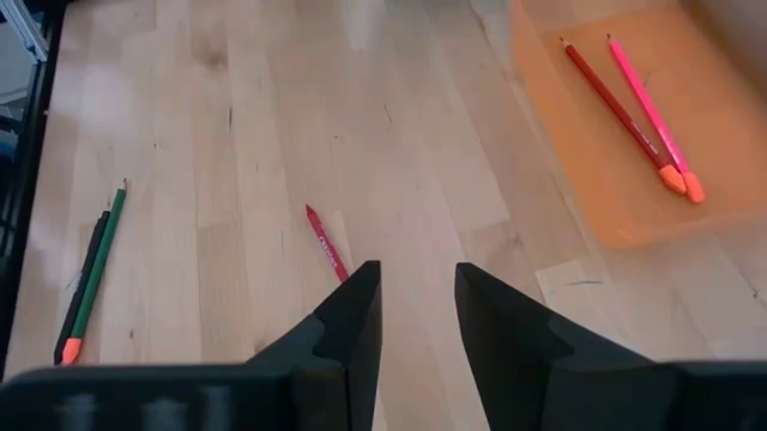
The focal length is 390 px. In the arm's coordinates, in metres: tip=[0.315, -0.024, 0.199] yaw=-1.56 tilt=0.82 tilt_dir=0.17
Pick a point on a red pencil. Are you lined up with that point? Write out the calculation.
Red pencil: pixel (669, 174)
Where the gripper would land, going straight down: (443, 354)
Error right in the picture ≈ 0.192 m
Error up in the picture ≈ 0.135 m
Picture right, in the arm's axes = (cos(yaw), sin(yaw)) = (cos(-1.56), sin(-1.56)) = (0.011, -1.000)
Picture up, in the arm's axes = (-sin(yaw), cos(yaw)) = (1.000, 0.011)
Move = error right * picture right + error up * picture up = 0.192 * (0.011, -1.000) + 0.135 * (1.000, 0.011) = (0.137, -0.191) m
Goal = tip + move = (0.315, -0.024) + (0.137, -0.191) = (0.452, -0.215) m
Length of the move = sqrt(0.137^2 + (-0.191)^2) = 0.235 m
Lined up (within 0.02 m)? 0.235 >= 0.02, so no
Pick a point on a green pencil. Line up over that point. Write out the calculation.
Green pencil: pixel (73, 345)
Where the gripper would land, going straight down: (443, 354)
Error right in the picture ≈ -0.318 m
Error up in the picture ≈ 0.008 m
Picture right, in the arm's axes = (cos(yaw), sin(yaw)) = (cos(-1.56), sin(-1.56)) = (0.011, -1.000)
Picture up, in the arm's axes = (-sin(yaw), cos(yaw)) = (1.000, 0.011)
Move = error right * picture right + error up * picture up = -0.318 * (0.011, -1.000) + 0.008 * (1.000, 0.011) = (0.005, 0.318) m
Goal = tip + move = (0.315, -0.024) + (0.005, 0.318) = (0.320, 0.294) m
Length of the move = sqrt(0.005^2 + 0.318^2) = 0.318 m
Lined up before moving (within 0.02 m)? 0.318 >= 0.02, so no
